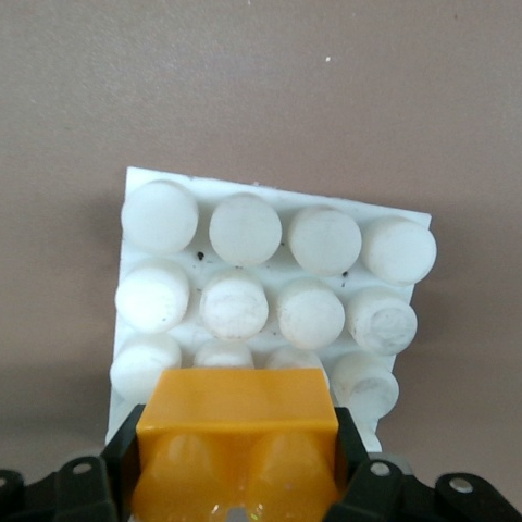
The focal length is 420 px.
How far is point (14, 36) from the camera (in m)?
0.151
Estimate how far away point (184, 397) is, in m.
0.143
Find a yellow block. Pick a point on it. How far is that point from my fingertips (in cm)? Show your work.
Where the fingertips would meet: at (242, 425), depth ≈ 16.4 cm
Yellow block: at (230, 439), depth ≈ 12.9 cm
Forward = object depth - fingertip depth = 12.9 - 16.4 = -3.5 cm
Right of the fingertips ≈ -0.2 cm
Down from the fingertips ≈ -0.9 cm
Total distance = sqrt(forward^2 + right^2 + down^2) = sqrt((-3.5)^2 + (-0.2)^2 + (-0.9)^2) = 3.6 cm
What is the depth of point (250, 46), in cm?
16.0
